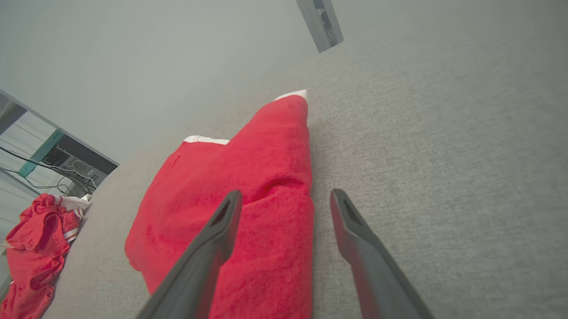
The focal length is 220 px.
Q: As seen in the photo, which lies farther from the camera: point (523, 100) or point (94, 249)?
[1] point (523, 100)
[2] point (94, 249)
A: [2]
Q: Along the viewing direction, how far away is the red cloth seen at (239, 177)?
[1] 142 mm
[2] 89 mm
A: [1]
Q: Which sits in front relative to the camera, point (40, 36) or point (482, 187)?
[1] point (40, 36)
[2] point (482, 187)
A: [2]
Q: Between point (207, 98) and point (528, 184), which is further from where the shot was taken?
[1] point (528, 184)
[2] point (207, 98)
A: [2]
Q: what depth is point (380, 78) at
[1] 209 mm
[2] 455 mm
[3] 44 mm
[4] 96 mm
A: [1]
